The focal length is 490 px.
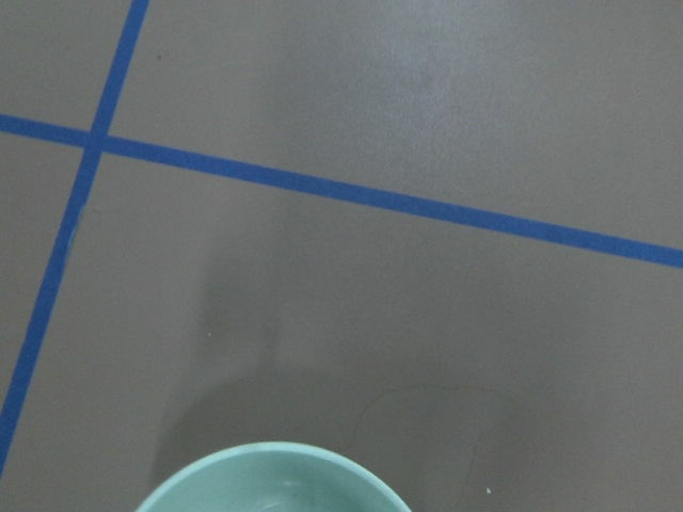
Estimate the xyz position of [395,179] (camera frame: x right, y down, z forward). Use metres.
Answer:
(0.030, -0.041, 0.271)

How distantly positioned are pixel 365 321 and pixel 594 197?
14.3cm

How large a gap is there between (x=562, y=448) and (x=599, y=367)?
0.046m

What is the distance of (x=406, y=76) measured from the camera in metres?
0.280

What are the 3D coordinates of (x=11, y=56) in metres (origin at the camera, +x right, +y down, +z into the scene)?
(-0.190, -0.114, 0.281)

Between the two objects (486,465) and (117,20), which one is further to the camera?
(117,20)

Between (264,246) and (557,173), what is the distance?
0.166 m

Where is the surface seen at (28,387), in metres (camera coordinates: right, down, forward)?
(-0.162, 0.069, 0.254)

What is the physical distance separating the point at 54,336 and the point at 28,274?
37mm

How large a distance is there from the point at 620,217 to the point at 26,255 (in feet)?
1.058

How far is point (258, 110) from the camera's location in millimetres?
277

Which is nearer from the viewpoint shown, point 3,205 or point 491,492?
point 491,492

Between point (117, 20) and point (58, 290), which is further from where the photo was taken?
point (117, 20)

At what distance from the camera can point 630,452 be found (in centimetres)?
25.1

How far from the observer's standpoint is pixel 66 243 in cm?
26.5

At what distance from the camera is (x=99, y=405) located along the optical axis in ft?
0.829

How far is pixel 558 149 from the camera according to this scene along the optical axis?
0.899 ft

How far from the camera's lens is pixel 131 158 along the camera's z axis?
272 mm

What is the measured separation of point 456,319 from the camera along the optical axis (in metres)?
0.260

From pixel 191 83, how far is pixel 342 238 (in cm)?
12.3

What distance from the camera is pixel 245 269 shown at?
26.4cm
